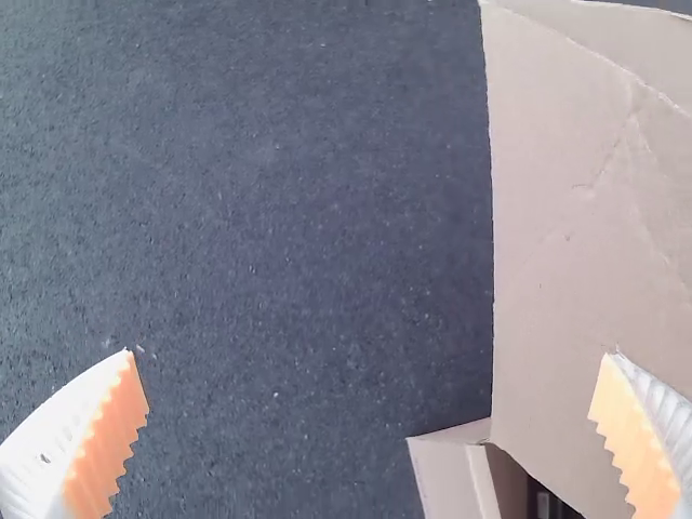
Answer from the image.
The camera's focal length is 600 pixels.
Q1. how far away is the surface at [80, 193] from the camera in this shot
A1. 25.4 cm

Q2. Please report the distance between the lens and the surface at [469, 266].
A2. 27.8 cm

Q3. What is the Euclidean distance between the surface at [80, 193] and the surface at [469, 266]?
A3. 19.1 cm

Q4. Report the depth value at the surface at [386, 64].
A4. 30.0 cm

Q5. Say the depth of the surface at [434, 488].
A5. 22.2 cm

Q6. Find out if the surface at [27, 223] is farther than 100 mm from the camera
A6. yes

